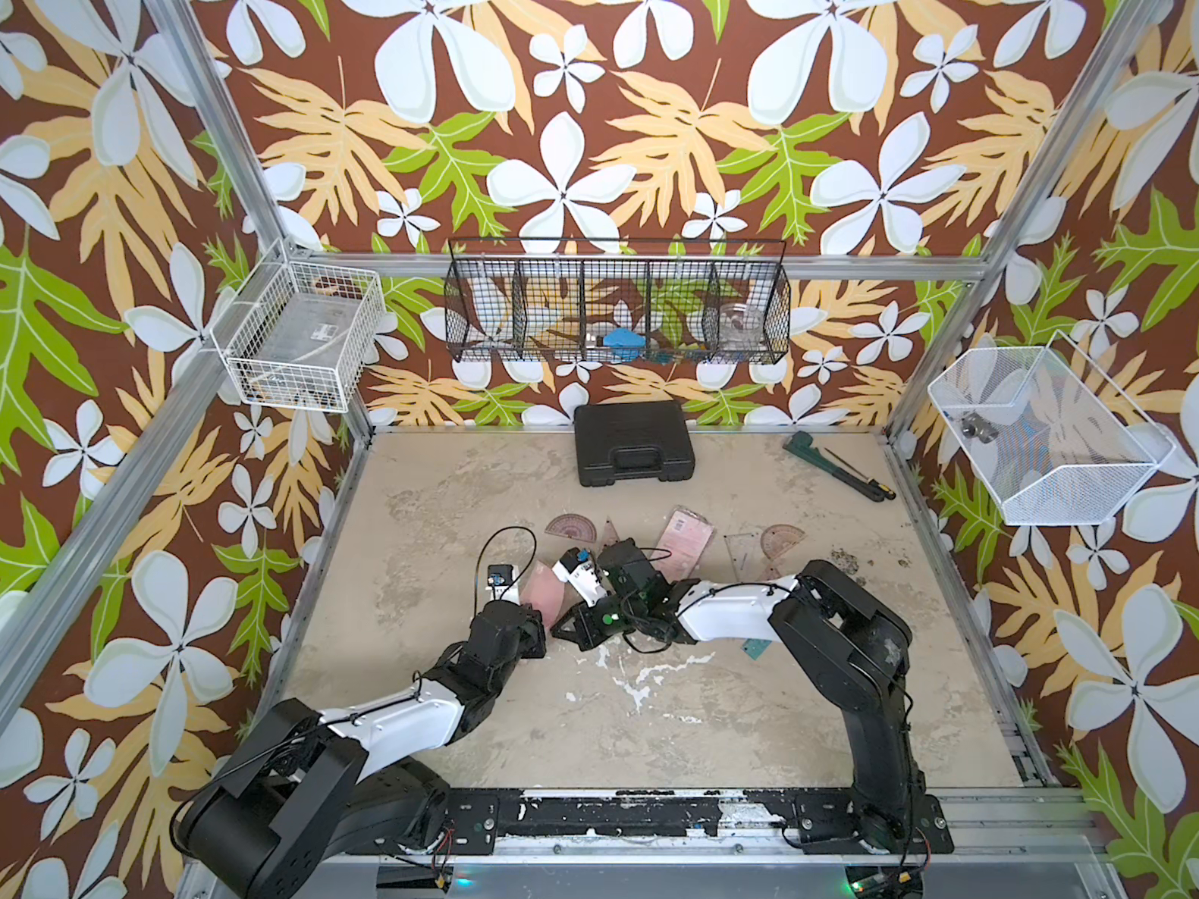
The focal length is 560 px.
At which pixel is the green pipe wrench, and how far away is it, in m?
(799, 443), 1.195 m
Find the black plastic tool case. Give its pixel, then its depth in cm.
(613, 440), 117.1 cm
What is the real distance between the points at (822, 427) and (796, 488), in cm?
23.0
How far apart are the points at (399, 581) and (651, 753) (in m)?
0.522
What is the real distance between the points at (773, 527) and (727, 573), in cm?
14.4
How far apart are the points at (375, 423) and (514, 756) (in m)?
0.800
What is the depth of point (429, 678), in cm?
64.9
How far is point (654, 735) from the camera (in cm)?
83.4
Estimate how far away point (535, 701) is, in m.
0.869
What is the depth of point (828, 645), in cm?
52.4
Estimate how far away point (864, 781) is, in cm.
63.5
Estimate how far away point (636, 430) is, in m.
1.191
